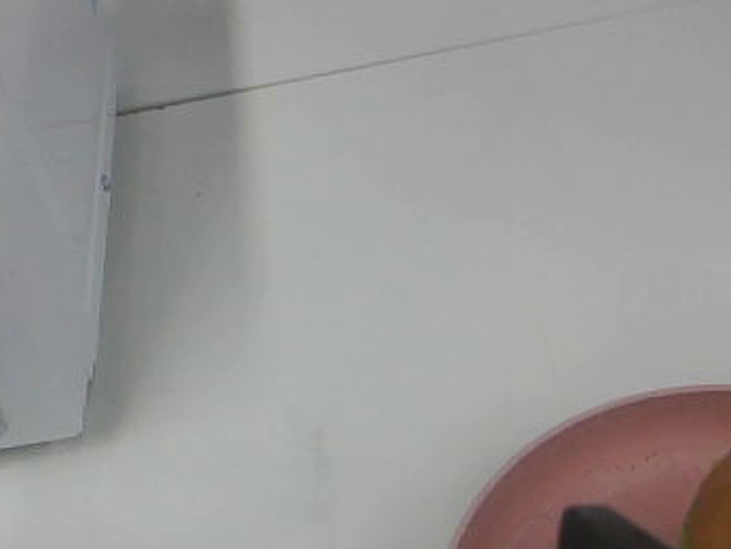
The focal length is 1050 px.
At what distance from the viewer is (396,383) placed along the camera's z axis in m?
0.469

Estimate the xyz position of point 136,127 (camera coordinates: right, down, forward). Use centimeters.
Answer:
(-13.4, -8.6, 61.2)

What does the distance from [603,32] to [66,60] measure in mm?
296

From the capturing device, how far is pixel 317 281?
0.515m

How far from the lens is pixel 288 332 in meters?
0.495

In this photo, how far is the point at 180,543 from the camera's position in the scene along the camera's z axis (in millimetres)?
426

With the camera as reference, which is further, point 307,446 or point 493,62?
point 493,62

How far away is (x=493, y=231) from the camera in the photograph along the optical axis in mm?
524

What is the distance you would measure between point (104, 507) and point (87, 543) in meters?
0.017

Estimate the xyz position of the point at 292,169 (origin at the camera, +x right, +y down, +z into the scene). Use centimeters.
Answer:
(-3.9, -5.7, 57.1)

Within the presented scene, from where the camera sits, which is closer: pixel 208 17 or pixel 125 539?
pixel 125 539

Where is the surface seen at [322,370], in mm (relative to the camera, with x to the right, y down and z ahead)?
(-20, 44, 477)

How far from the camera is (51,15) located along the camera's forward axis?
19.97 inches

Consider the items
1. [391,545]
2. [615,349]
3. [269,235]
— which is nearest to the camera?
[391,545]

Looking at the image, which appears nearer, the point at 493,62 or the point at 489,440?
the point at 489,440

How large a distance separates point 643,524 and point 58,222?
10.57 inches

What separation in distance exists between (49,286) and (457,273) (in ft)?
0.628

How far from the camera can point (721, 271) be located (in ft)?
1.612

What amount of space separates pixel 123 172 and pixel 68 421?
0.192m

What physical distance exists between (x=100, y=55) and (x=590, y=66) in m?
0.272

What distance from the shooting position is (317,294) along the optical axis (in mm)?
509

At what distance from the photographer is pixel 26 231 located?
0.410 m

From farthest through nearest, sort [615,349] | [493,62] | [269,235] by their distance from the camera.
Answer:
[493,62] > [269,235] > [615,349]
